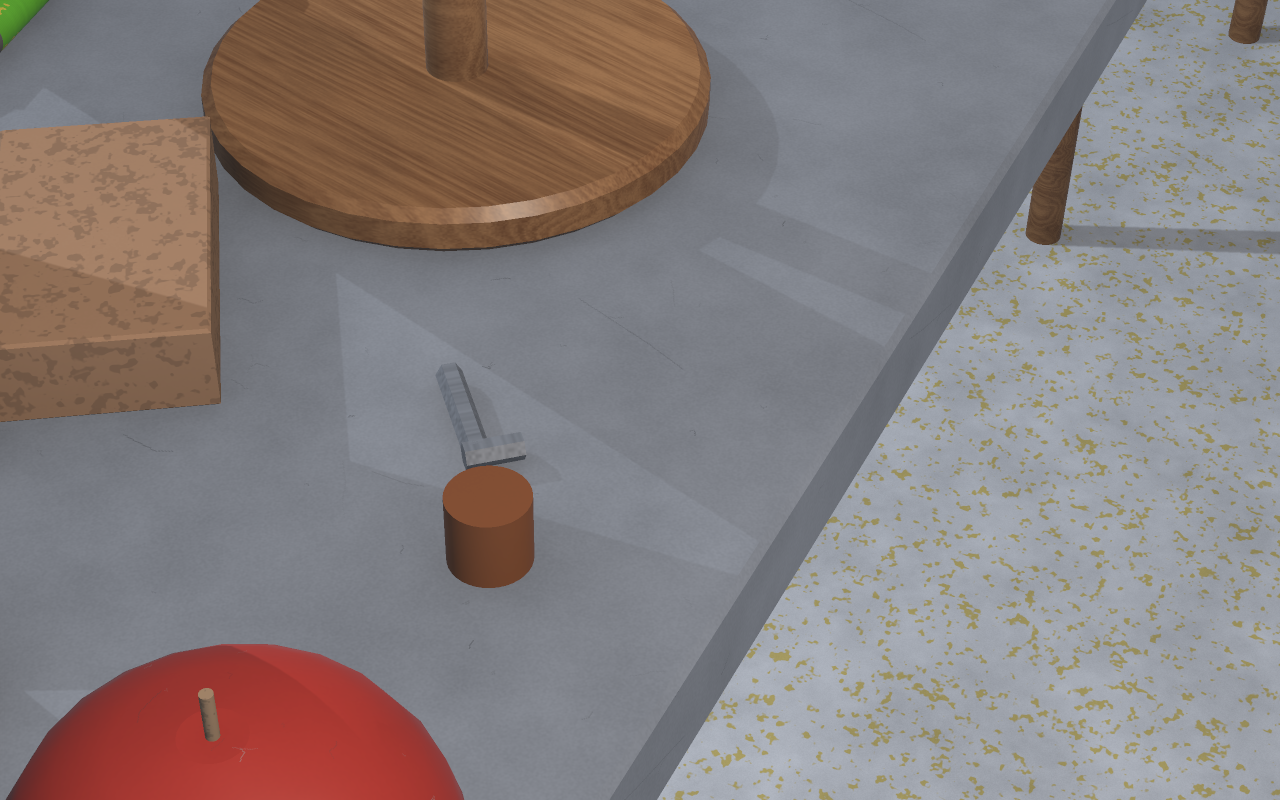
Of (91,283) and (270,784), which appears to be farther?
(91,283)

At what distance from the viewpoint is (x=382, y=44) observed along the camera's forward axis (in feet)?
2.129

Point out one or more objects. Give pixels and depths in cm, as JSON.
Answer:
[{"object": "cap", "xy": [489, 526], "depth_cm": 49.1}]

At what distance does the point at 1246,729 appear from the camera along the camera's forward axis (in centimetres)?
142.2

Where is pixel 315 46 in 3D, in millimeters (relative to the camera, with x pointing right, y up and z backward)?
(-93, 101, -648)

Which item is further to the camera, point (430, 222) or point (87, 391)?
point (430, 222)

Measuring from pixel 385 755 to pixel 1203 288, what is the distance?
147.7 centimetres

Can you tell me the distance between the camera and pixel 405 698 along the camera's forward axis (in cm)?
47.9

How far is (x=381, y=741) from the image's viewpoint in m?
0.379

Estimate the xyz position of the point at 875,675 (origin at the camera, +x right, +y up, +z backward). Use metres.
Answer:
(0.151, -0.177, -1.452)

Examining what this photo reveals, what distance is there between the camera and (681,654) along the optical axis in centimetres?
49.0

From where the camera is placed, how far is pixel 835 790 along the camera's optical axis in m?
1.380

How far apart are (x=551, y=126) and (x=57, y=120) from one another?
0.143 metres

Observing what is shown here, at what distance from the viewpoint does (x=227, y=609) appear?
0.498 m

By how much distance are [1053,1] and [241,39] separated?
0.249m

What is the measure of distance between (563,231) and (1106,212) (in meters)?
1.308

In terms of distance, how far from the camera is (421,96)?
2.063 feet

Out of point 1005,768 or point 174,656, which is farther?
point 1005,768
